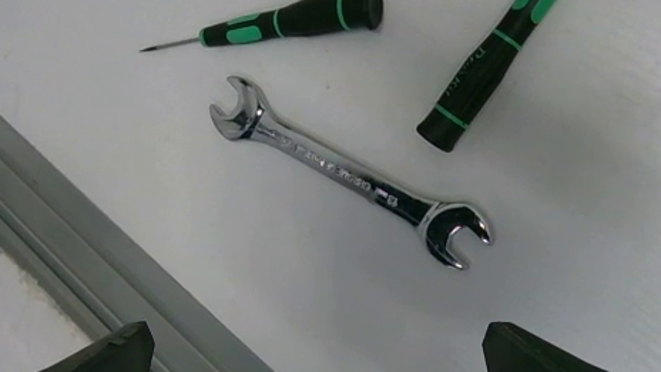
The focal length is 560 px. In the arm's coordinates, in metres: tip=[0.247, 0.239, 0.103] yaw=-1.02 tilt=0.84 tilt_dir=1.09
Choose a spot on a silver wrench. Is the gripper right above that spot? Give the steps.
Silver wrench: at (438, 221)
Going straight down, the gripper lands at: (445, 267)
Gap right in the picture ≈ -0.003 m
Gap up in the picture ≈ 0.020 m
Picture right, in the arm's axes = (cos(yaw), sin(yaw)) = (cos(-1.02), sin(-1.02)) = (0.523, -0.852)
Picture up, in the arm's axes = (-sin(yaw), cos(yaw)) = (0.852, 0.523)
Move = gap right * picture right + gap up * picture up = -0.003 * (0.523, -0.852) + 0.020 * (0.852, 0.523) = (0.015, 0.013) m
Target = tip + move = (0.247, 0.239) + (0.015, 0.013) = (0.262, 0.252) m
Distance to move = sqrt(0.015^2 + 0.013^2) = 0.01985 m
Lined up (within 0.02 m)? 0.01985 < 0.02, so yes
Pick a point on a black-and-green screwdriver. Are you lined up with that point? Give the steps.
Black-and-green screwdriver: at (479, 76)
Going straight down, the gripper lands at: (445, 267)
Gap right in the picture ≈ 0.016 m
Gap up in the picture ≈ 0.077 m
Picture right, in the arm's axes = (cos(yaw), sin(yaw)) = (cos(-1.02), sin(-1.02)) = (0.523, -0.852)
Picture up, in the arm's axes = (-sin(yaw), cos(yaw)) = (0.852, 0.523)
Move = gap right * picture right + gap up * picture up = 0.016 * (0.523, -0.852) + 0.077 * (0.852, 0.523) = (0.074, 0.027) m
Target = tip + move = (0.247, 0.239) + (0.074, 0.027) = (0.321, 0.266) m
Distance to move = sqrt(0.074^2 + 0.027^2) = 0.079 m
Lined up (within 0.02 m)? 0.079 >= 0.02, so no
